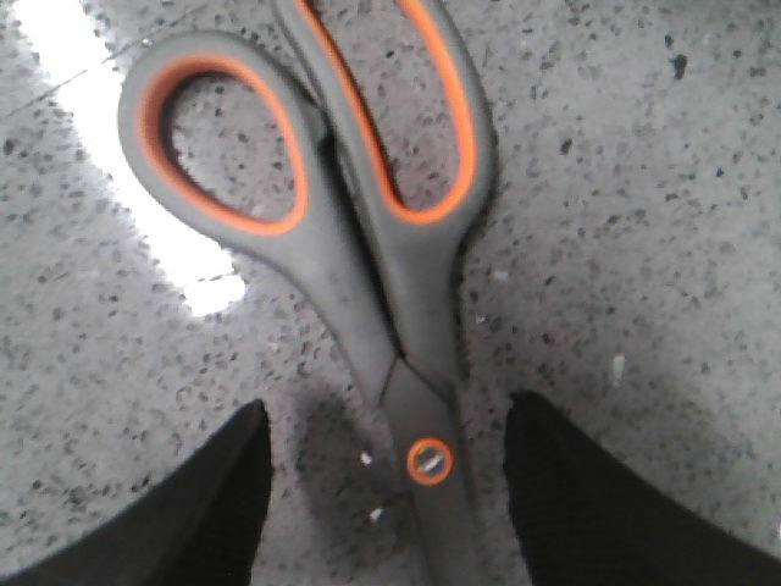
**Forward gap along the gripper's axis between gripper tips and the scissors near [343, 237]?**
0.030 m

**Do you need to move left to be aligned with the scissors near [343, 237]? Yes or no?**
yes

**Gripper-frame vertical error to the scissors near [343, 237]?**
up by 0.033 m

